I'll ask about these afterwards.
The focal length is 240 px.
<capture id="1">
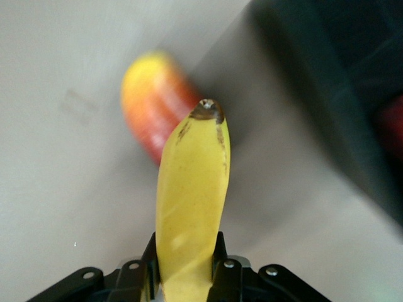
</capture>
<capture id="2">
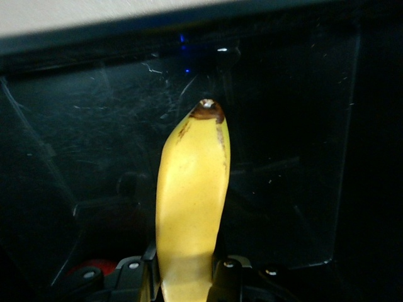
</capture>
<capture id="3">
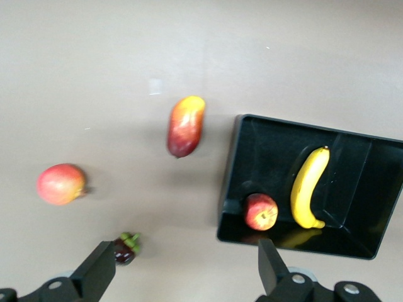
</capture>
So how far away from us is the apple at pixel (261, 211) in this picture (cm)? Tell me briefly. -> Somewhere near 48.6 cm.
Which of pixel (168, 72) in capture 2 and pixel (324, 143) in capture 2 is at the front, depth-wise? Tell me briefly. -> Looks like pixel (168, 72) in capture 2.
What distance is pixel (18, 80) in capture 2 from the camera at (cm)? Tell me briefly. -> 15.5 cm from the camera.
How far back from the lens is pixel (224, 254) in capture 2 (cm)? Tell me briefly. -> About 13.0 cm.
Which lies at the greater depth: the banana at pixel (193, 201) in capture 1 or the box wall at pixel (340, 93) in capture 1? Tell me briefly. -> The box wall is the more distant one.
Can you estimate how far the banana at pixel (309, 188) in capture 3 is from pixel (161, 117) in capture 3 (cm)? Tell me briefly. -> The distance is about 33.9 cm.
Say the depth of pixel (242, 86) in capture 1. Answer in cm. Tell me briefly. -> About 23.6 cm.
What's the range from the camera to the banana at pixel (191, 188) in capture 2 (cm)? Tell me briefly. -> Close to 11.5 cm.
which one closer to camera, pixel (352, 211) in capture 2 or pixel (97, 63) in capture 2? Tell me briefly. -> pixel (97, 63) in capture 2
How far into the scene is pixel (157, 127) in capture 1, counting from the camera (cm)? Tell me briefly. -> Looks like 18.6 cm.
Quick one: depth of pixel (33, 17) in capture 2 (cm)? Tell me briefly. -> The depth is 14.2 cm.
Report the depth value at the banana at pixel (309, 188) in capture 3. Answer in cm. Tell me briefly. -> Estimated at 50.3 cm.
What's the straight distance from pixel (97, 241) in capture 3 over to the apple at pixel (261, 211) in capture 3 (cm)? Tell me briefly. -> Approximately 37.5 cm.
